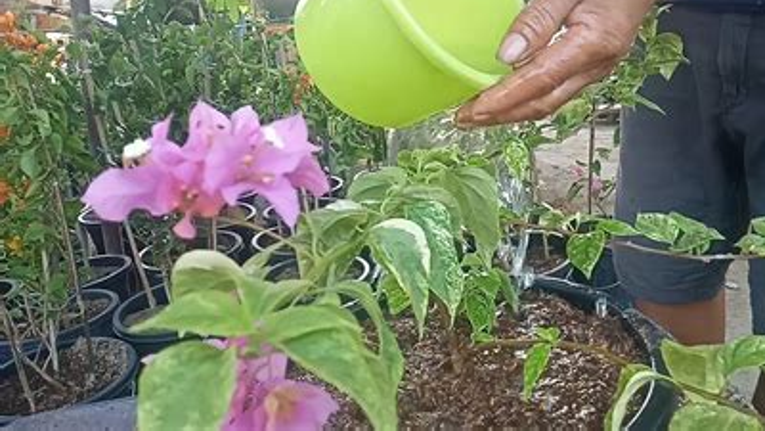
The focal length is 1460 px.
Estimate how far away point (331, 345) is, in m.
0.639
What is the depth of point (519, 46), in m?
0.883
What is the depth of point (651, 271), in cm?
135.5
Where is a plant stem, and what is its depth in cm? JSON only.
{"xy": [637, 246], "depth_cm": 104.1}
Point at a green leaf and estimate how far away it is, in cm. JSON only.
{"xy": [720, 361], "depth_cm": 83.8}
